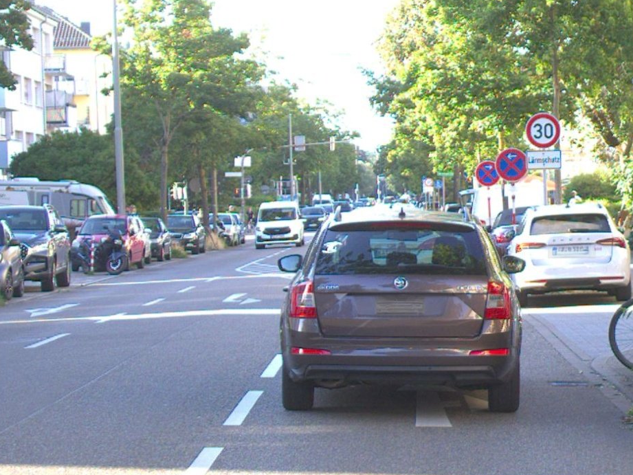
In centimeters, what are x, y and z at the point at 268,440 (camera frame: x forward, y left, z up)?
(1501, 31, -129)

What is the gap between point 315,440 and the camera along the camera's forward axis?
49.4 ft

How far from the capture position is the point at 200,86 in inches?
3059

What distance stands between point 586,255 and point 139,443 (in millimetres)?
19460

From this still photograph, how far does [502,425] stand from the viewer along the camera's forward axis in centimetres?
1617

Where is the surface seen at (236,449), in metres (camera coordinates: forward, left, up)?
(14.49, 0.49, -1.29)

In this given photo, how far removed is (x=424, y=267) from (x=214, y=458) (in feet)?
8.37

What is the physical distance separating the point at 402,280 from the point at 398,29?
156 feet

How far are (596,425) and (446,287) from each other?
4.80 ft

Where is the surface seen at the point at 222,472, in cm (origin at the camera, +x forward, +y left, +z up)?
(1329, 53, -131)

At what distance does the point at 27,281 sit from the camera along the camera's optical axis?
44626 millimetres

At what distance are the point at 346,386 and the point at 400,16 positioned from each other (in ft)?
155

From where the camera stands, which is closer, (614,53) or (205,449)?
(205,449)

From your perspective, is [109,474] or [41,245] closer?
[109,474]

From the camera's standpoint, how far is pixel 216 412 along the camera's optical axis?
17.1m

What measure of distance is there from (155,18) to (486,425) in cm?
6290

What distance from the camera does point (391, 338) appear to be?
15.9m

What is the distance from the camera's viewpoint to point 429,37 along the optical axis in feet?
200

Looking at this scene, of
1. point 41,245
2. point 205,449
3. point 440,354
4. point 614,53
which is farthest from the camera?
point 41,245

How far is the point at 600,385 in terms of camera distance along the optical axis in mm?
19915

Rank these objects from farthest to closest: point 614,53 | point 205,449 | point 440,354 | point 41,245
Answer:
point 41,245, point 614,53, point 440,354, point 205,449

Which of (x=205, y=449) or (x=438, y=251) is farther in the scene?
(x=438, y=251)

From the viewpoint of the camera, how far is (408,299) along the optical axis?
52.2 feet
